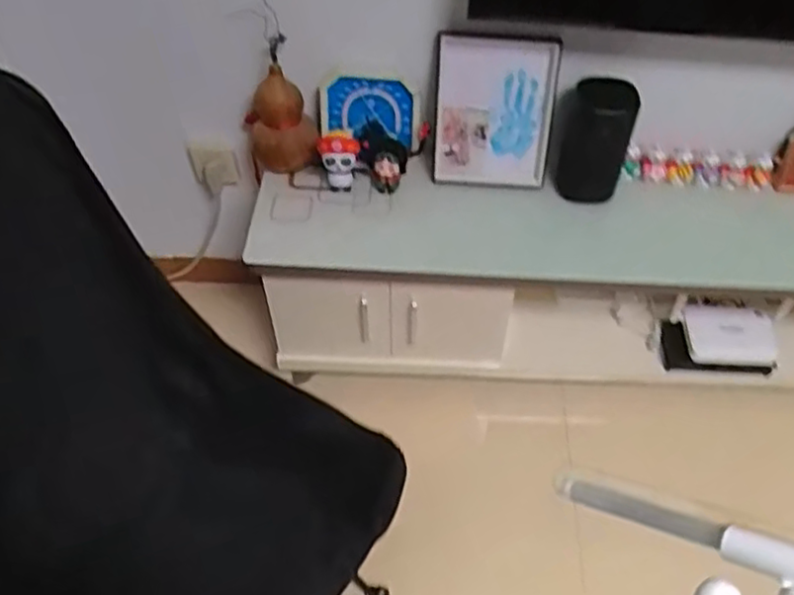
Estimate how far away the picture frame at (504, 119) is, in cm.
132.7
